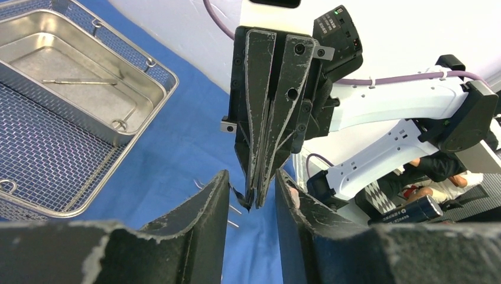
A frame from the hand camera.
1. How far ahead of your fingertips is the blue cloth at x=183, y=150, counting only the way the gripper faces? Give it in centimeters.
23.2 centimeters
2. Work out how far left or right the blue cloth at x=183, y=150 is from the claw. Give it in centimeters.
13.9 centimeters left
